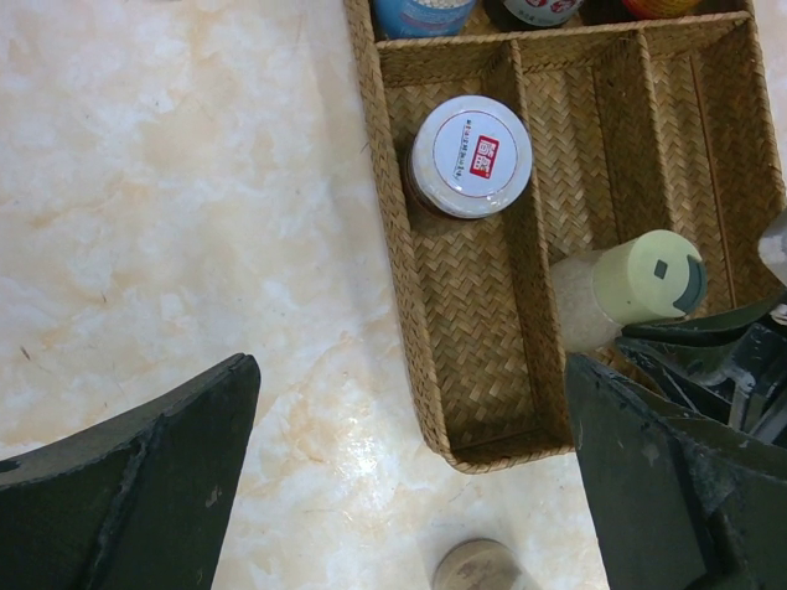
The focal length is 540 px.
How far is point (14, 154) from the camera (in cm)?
32.5
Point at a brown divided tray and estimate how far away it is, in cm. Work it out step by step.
Location: (635, 96)
Edge pixels: (387, 241), (780, 172)
Apparent size = √((780 − 387)² + (241 − 172)²) = 399 px
Real size ≈ 26.3 cm
Depth = focal length × real size ÷ apparent size = 540 × 26.3 ÷ 399 = 35.6 cm
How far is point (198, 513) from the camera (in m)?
0.11
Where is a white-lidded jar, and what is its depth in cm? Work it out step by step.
Location: (467, 164)
Edge pixels: (449, 217), (494, 101)
Apparent size = √((494 − 449)² + (217 − 101)²) = 124 px
Real size ≈ 6.3 cm
Depth = focal length × real size ÷ apparent size = 540 × 6.3 ÷ 124 = 27.4 cm
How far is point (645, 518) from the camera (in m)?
0.10
